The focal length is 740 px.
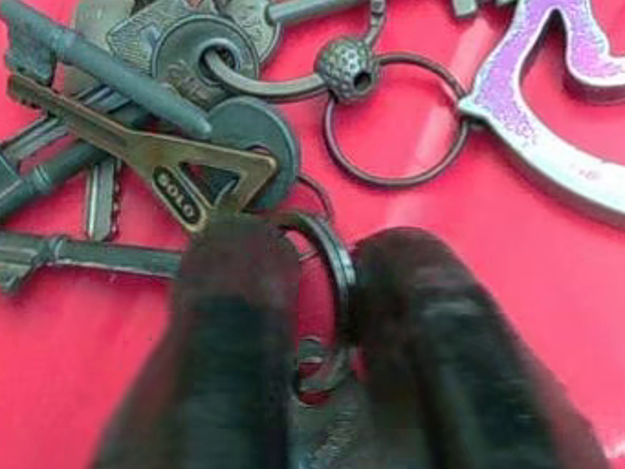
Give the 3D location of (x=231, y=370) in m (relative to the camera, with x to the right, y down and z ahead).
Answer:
(-0.007, 0.012, 0.064)

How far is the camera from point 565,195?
0.114m

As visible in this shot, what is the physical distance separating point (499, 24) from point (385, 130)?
27 millimetres

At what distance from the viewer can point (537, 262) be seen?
0.114 m

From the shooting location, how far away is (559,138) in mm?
121

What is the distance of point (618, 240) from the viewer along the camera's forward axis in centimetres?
11.2

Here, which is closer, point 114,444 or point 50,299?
point 114,444

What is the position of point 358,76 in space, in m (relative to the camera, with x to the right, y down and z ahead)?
(0.007, -0.026, 0.125)

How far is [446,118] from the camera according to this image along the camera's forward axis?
0.418ft

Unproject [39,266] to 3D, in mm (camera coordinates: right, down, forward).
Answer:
(-49, 6, 132)

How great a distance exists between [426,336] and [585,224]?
0.055 metres

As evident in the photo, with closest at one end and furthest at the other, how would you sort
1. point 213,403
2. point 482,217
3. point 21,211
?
1. point 213,403
2. point 482,217
3. point 21,211

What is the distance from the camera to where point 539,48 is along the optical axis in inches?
5.04

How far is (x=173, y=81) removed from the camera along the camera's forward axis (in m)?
0.130

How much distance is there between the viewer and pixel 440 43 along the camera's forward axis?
133 millimetres

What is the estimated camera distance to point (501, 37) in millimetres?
130

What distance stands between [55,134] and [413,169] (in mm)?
66

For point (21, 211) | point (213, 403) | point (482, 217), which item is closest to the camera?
point (213, 403)

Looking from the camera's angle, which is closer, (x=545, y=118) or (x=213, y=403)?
(x=213, y=403)

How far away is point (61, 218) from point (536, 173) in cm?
8.6

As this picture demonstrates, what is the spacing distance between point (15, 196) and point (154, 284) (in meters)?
0.031

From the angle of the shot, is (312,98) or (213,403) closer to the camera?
(213,403)

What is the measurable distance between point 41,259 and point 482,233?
7.6cm
